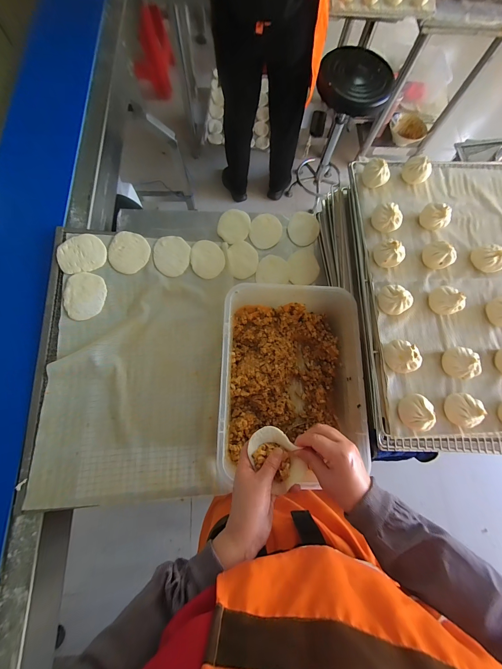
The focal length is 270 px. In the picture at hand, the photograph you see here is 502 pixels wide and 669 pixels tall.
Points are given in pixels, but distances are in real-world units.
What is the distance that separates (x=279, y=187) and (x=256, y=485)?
5.237 feet

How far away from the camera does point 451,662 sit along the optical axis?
18.9 centimetres

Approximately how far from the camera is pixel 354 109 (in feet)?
3.562

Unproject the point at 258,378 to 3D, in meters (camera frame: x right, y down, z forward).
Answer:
(0.015, 0.093, 0.565)

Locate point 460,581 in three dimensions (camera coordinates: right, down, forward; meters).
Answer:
(0.225, 0.266, 0.285)

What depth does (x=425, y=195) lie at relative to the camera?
59.3 cm

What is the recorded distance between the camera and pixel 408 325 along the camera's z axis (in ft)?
1.701

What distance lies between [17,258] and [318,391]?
3.019ft

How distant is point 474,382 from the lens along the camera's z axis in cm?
49.7

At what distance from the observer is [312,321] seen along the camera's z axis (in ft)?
2.093

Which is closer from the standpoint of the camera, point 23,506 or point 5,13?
point 23,506

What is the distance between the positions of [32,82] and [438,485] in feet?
7.532

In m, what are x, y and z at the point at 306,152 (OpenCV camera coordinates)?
(0.351, -1.159, 1.684)

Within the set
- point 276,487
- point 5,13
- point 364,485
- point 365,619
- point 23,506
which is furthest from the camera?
point 5,13

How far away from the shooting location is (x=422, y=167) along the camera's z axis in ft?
1.854

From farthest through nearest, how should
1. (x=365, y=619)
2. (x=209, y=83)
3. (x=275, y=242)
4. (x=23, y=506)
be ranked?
(x=209, y=83), (x=275, y=242), (x=23, y=506), (x=365, y=619)

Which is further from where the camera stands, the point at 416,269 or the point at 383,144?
the point at 383,144

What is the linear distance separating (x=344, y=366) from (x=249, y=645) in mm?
457

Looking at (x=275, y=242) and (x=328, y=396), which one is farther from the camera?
(x=275, y=242)

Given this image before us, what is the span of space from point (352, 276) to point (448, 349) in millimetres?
238

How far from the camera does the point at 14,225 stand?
768 millimetres

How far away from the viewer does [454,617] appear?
0.272 m

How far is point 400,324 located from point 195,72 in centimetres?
197.7
